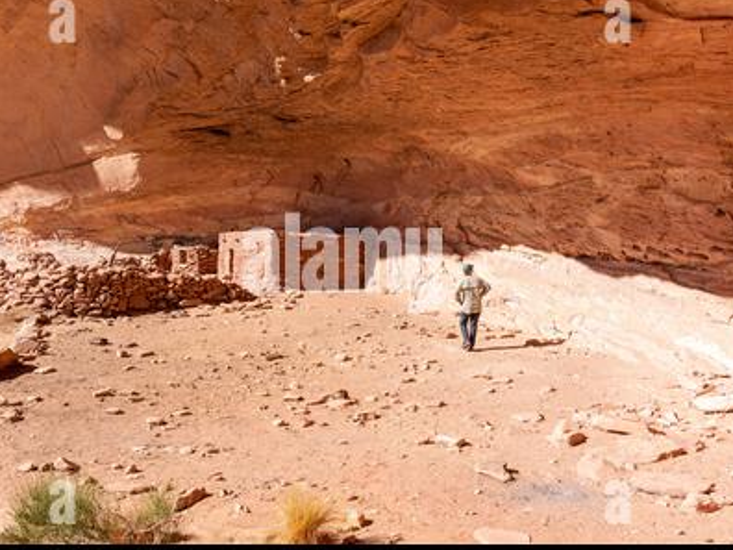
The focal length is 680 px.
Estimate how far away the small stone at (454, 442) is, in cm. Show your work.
Edge pixels: (433, 437), (471, 446)
Physical span ≈ 25.2 cm
Span in pixels = √((471 − 433)² + (446 − 437)²) = 39 px
Depth = focal length × physical span ÷ span in pixels = 680 × 25.2 ÷ 39 = 439.4 cm
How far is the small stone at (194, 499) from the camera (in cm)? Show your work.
Edge pixels: (174, 509), (206, 490)
Physical span ≈ 19.9 cm
Span in pixels = √((206 − 174)² + (509 − 490)²) = 37 px
Depth = focal length × physical span ÷ span in pixels = 680 × 19.9 ÷ 37 = 365.7 cm
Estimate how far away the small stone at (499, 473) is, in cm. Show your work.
Edge pixels: (476, 466), (514, 480)
Physical span ≈ 23.6 cm
Span in pixels = √((514 − 476)² + (480 − 466)²) = 40 px
Depth = focal length × physical span ÷ span in pixels = 680 × 23.6 ÷ 40 = 401.2 cm
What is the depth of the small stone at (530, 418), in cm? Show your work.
Edge pixels: (512, 418), (545, 418)
Physical span ≈ 23.5 cm
Span in pixels = 545 − 512 = 33 px
Depth = focal length × physical span ÷ span in pixels = 680 × 23.5 ÷ 33 = 484.2 cm
